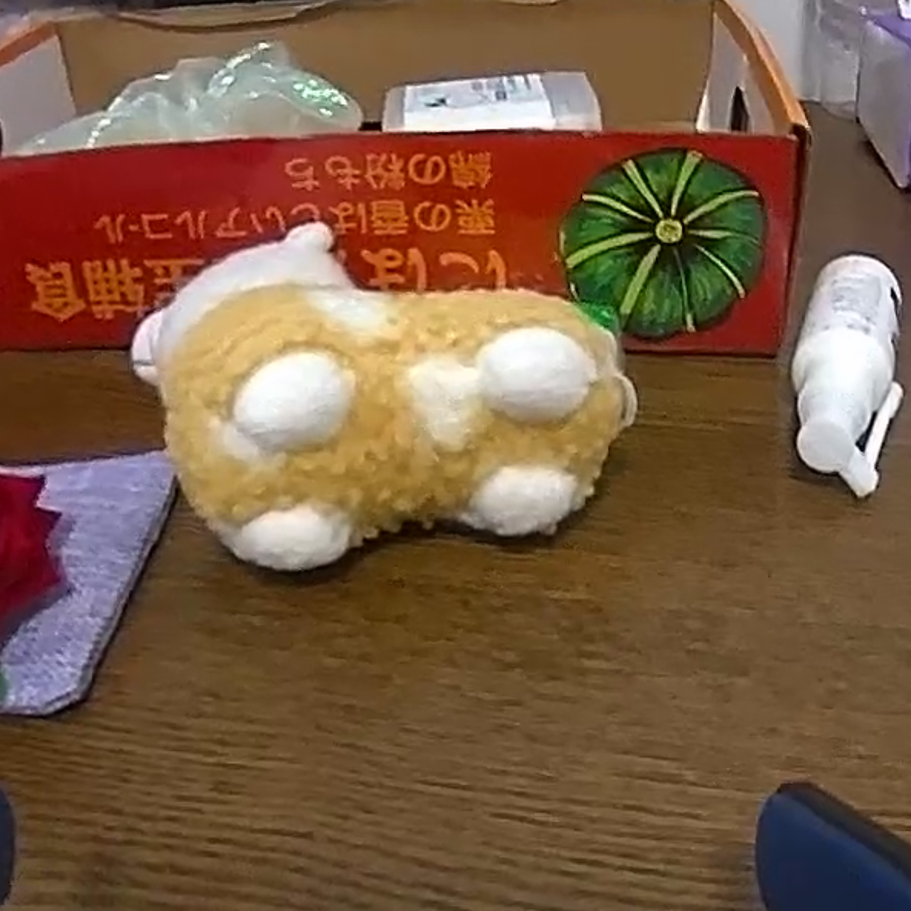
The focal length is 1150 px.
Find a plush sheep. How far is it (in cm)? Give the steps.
Position in the image: (331, 412)
Opposite edges: (166, 419), (619, 349)
Apparent size = √((619 - 166)² + (419 - 349)²) = 458 px
Actual size ≈ 10.1 cm
Distance = focal length × actual size / apparent size = 1150 × 10.1 / 458 = 25.4 cm
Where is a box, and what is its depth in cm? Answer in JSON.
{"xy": [664, 217], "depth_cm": 31.1}
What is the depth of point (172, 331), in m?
0.283
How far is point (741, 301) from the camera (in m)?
0.324
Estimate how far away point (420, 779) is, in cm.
21.2
